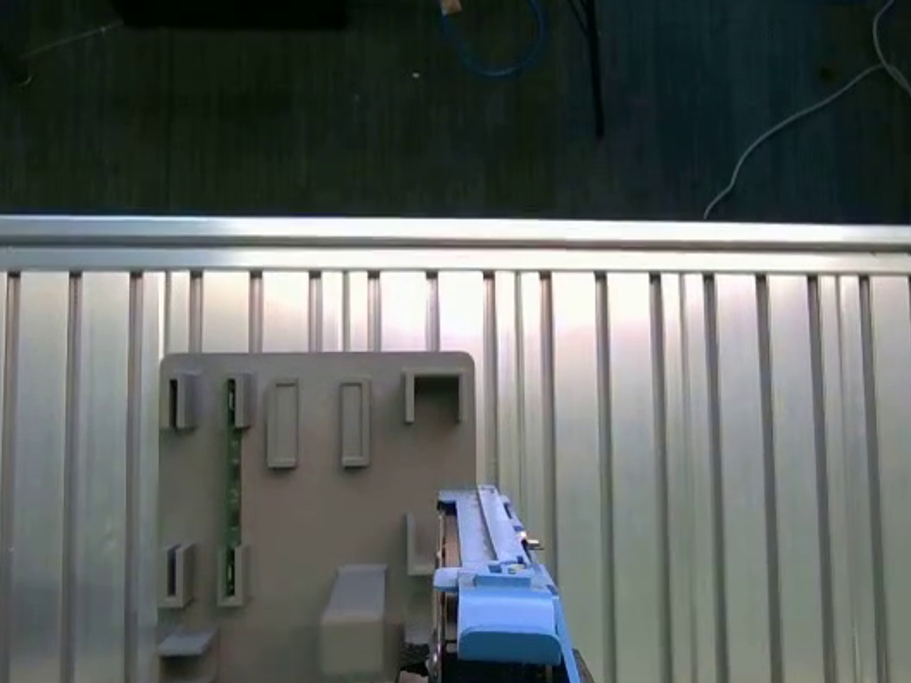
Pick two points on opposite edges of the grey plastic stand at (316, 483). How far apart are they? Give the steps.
True size ~ 21.2 cm
Edges: (316, 354), (316, 682)
Apparent size = 682 - 354 = 328 px
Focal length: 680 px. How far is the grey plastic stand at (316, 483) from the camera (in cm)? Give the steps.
Depth = focal length * true size / apparent size = 680 * 21.2 / 328 = 44.0 cm
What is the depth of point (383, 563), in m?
0.445
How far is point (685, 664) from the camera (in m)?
0.469
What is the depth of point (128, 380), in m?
0.448
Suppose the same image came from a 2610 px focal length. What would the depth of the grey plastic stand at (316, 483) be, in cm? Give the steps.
Depth = focal length * true size / apparent size = 2610 * 21.2 / 328 = 168.7 cm
